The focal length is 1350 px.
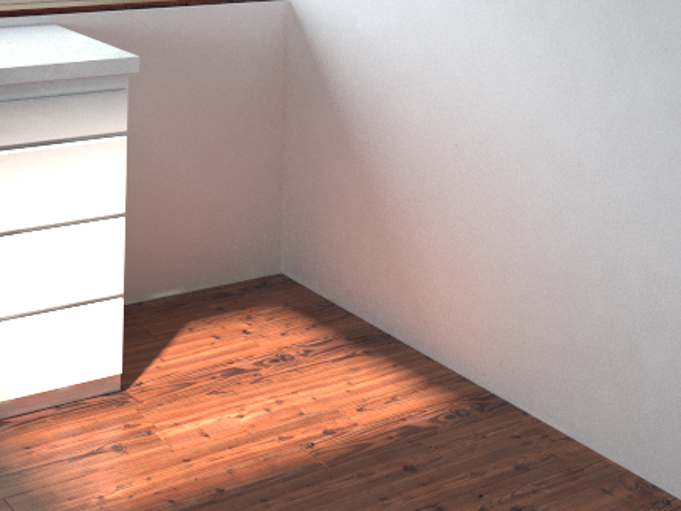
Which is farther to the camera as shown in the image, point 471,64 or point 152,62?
point 152,62

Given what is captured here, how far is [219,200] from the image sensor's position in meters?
4.43

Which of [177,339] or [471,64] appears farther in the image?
[177,339]

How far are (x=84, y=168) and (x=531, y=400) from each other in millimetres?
1280

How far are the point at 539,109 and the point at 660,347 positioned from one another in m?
0.65

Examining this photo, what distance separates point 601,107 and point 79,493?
1.46m

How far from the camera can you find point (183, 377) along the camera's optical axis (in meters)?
3.86

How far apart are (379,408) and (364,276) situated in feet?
2.05

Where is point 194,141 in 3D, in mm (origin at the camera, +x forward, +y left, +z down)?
(4317, 458, -351)

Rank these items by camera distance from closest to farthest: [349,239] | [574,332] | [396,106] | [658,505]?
[658,505] < [574,332] < [396,106] < [349,239]

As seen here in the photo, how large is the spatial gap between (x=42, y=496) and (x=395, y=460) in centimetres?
80

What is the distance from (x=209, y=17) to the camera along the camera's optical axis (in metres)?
4.22

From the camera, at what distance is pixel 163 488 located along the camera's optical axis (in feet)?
10.8

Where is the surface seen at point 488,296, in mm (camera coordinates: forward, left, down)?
(3722, -393, 107)

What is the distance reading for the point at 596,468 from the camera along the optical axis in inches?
133

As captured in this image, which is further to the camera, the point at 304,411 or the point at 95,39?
the point at 95,39

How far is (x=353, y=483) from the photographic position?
3312 millimetres

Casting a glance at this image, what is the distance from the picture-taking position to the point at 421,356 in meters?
4.00

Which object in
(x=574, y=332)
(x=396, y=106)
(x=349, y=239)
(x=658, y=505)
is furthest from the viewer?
(x=349, y=239)

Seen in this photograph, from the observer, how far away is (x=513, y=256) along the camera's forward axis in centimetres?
361

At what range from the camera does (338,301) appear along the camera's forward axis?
4369 mm

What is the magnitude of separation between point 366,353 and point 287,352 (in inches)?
8.7

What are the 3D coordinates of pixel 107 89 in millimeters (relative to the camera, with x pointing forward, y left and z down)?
(3481, 591, -415)
